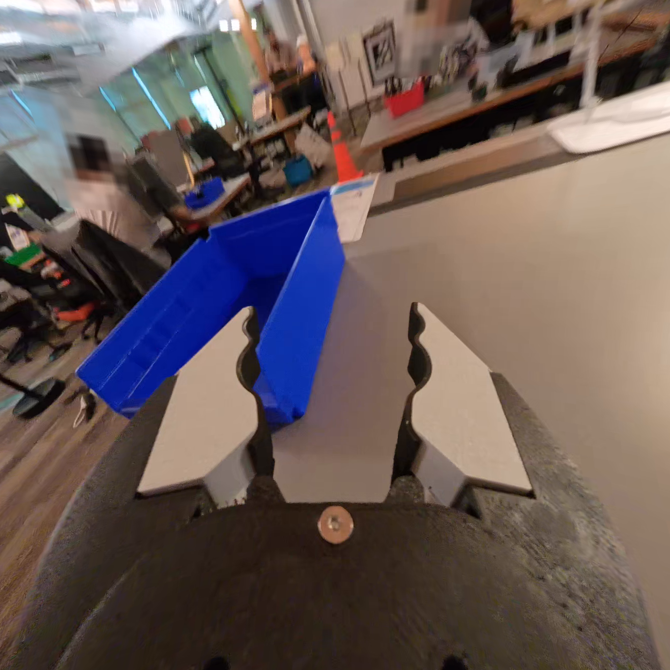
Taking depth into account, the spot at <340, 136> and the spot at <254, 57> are three hundred forty centimetres apart.
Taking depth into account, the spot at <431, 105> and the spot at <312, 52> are four hundred forty-three centimetres apart.
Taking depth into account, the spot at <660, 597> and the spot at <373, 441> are sixteen centimetres apart.
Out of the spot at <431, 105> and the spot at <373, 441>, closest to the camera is the spot at <373, 441>.
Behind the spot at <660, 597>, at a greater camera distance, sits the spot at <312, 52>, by four hundred thirty-seven centimetres.
